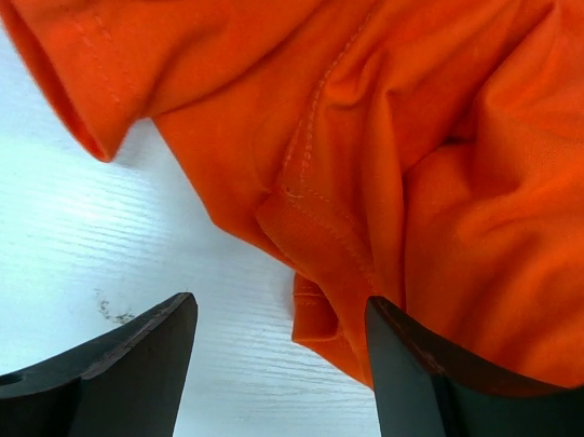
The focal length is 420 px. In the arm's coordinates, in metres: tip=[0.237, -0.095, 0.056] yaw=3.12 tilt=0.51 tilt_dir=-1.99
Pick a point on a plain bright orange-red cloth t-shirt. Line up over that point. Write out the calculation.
Plain bright orange-red cloth t-shirt: at (431, 150)
Going straight down, the gripper lands at: (261, 255)
Gap right in the image: about 0.060 m
Gap up in the image: about 0.048 m
Image right, in the arm's axes = (cos(yaw), sin(yaw)) = (cos(3.12), sin(3.12)) = (-1.000, 0.022)
Image up, in the arm's axes = (-sin(yaw), cos(yaw)) = (-0.022, -1.000)
Move = gap right * image right + gap up * image up = 0.060 * (-1.000, 0.022) + 0.048 * (-0.022, -1.000) = (-0.061, -0.047) m
Target = tip + move = (0.237, -0.095) + (-0.061, -0.047) = (0.176, -0.142) m
Length of the move = sqrt((-0.061)^2 + (-0.047)^2) = 0.077 m
Lined up before the move (within 0.02 m)? 0.077 >= 0.02, so no
